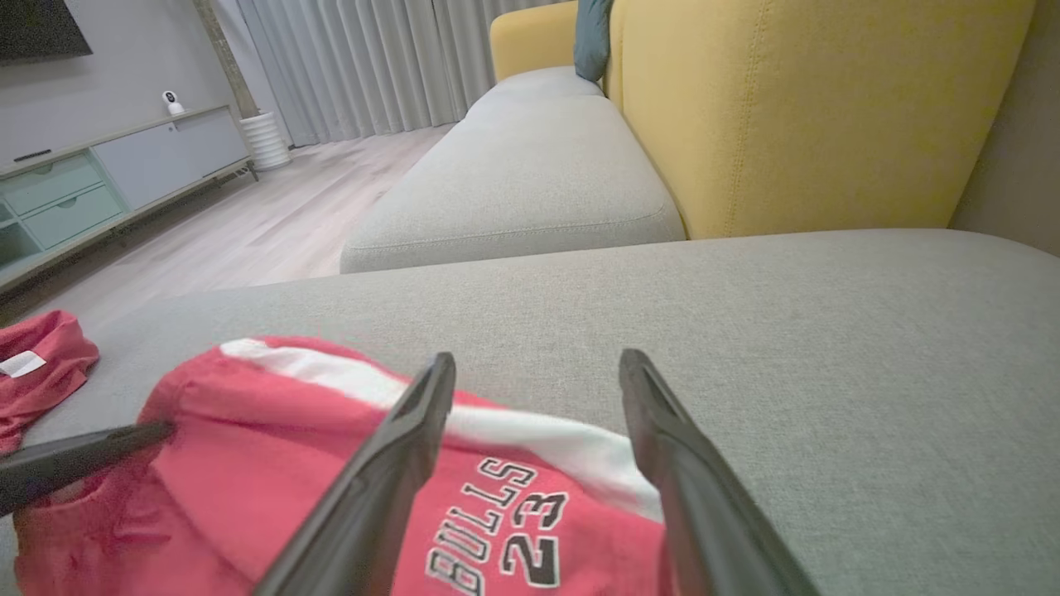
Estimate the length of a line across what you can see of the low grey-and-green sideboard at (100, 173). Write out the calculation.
Actual size: about 38.5 cm
Edge pixels: (86, 142), (125, 223)
Size in the image = sqrt((125 - 86)^2 + (223 - 142)^2) = 90 px
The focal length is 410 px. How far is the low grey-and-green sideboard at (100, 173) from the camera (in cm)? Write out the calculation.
Distance from the camera = focal length * actual size / size in the image = 410 * 38.5 / 90 = 175.4 cm
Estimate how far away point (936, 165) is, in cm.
45.0
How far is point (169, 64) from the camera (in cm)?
254.6
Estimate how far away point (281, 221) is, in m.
1.958
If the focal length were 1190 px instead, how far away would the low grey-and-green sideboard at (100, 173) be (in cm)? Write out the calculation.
Distance from the camera = focal length * actual size / size in the image = 1190 * 38.5 / 90 = 509.1 cm
